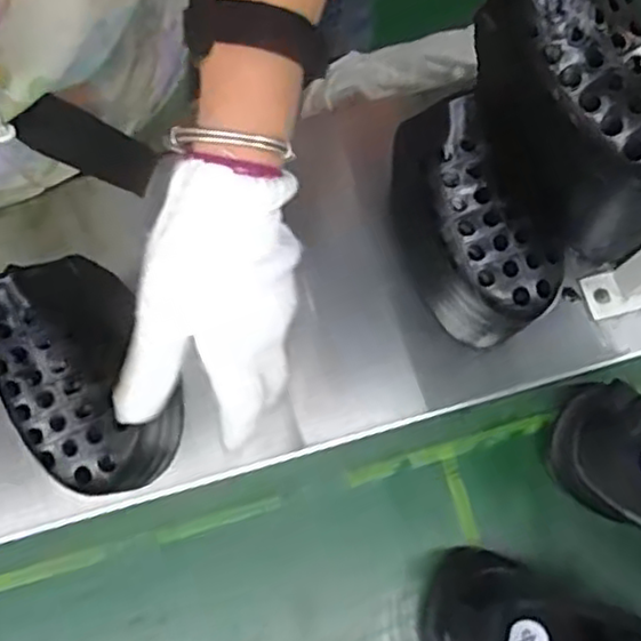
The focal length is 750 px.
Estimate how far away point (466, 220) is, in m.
0.431
